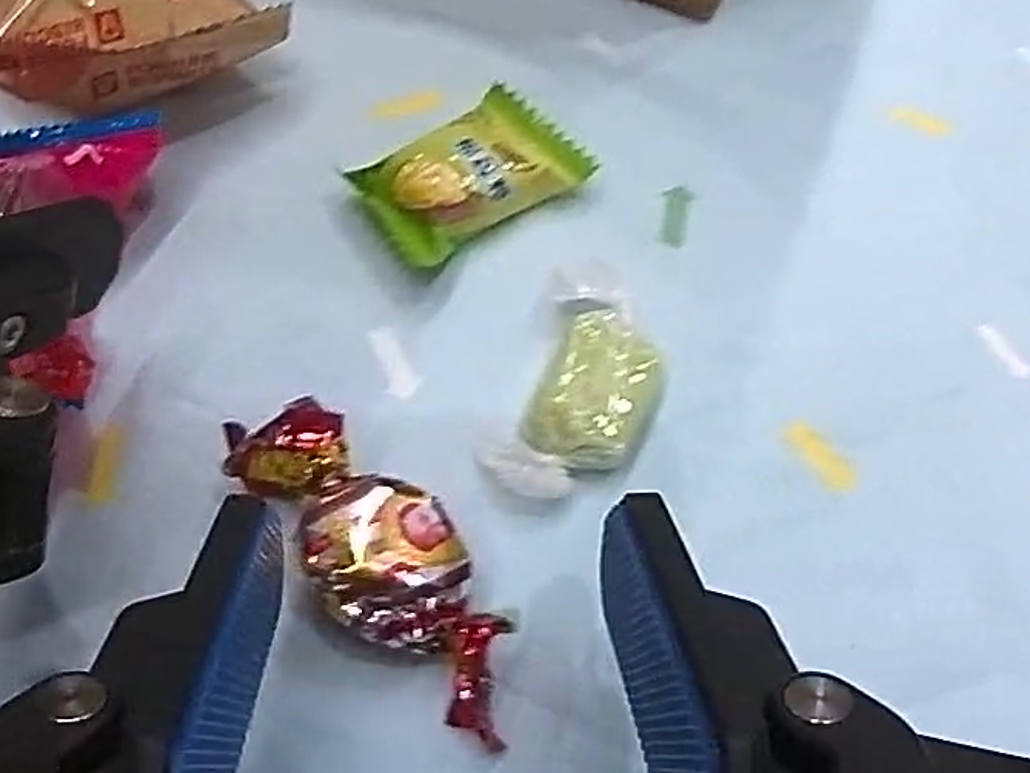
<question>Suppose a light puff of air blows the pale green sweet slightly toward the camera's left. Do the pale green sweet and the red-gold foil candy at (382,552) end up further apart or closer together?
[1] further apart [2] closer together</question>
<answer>[2]</answer>
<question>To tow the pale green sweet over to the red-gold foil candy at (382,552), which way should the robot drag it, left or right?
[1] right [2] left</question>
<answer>[2]</answer>
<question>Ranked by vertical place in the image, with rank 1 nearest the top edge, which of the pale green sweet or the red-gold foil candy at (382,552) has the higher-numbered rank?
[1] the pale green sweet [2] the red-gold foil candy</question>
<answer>[2]</answer>
